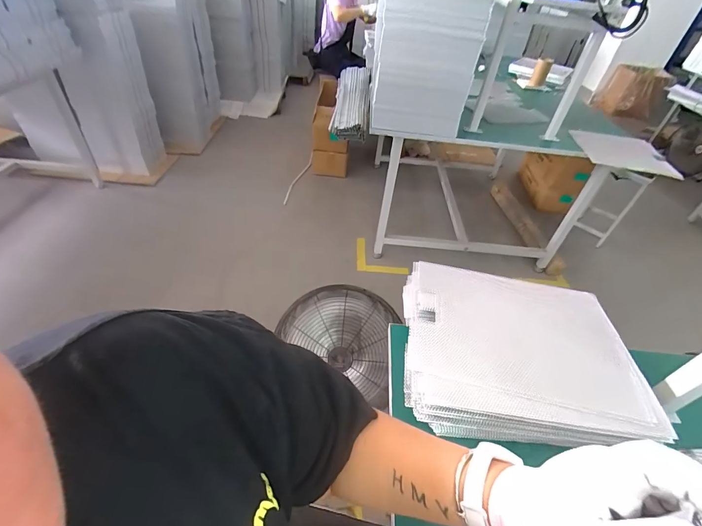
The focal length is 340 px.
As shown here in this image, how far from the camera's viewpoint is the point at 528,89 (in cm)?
178.5

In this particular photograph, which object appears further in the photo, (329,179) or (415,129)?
(329,179)

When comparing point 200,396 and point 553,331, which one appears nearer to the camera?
point 200,396

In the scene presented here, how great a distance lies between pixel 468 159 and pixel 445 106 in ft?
4.845

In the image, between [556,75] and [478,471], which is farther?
[556,75]

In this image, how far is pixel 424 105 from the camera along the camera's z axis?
1.259 metres

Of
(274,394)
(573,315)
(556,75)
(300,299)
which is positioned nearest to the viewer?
(274,394)

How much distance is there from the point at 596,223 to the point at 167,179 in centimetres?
270.7

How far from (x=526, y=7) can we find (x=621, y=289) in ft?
5.968

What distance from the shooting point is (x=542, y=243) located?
1.764 m

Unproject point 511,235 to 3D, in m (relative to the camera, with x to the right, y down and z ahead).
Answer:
(0.984, -0.167, 2.088)

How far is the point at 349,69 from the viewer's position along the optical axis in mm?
2282

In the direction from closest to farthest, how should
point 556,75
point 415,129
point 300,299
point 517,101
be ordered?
point 300,299 → point 415,129 → point 517,101 → point 556,75

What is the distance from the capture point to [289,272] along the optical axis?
1963 mm

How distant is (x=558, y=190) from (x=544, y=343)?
1.880 m

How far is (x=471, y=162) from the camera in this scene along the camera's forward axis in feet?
8.573

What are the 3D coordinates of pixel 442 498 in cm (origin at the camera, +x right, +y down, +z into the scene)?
(7.6, 19.6, 28.5)

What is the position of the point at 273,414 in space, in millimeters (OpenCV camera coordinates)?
(-62, 121, 273)

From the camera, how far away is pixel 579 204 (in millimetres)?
1675

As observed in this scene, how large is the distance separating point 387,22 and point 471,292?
103.0 cm

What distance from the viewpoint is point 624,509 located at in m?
0.192

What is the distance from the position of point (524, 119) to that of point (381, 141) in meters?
1.038

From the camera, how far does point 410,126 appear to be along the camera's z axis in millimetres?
1285
